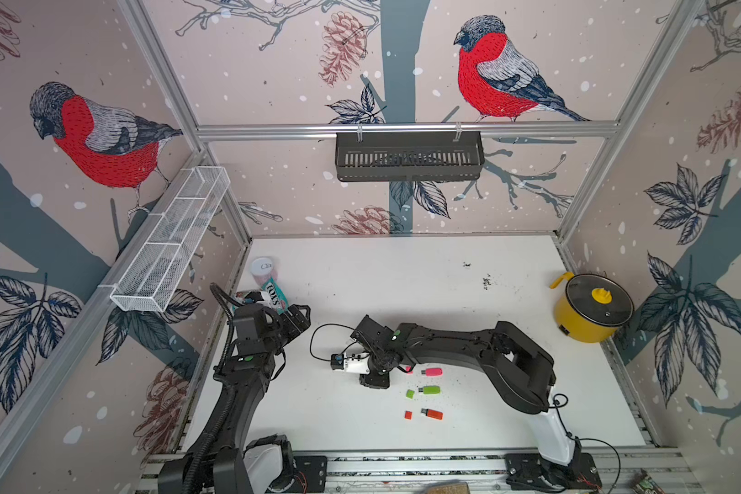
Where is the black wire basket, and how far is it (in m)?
(396, 156), 1.081 m
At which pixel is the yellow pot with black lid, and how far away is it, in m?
(590, 308), 0.925 m
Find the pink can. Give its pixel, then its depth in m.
(263, 269), 1.075 m
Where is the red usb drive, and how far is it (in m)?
(426, 411), 0.833 m
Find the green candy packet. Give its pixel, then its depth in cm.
(282, 297), 103.6 cm
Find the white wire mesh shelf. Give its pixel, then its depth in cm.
(169, 237), 80.0 cm
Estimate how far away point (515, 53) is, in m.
0.83
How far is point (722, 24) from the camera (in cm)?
65.2
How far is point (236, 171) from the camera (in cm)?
106.7
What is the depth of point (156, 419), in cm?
79.8
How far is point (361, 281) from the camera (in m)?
1.10
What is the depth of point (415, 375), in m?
0.90
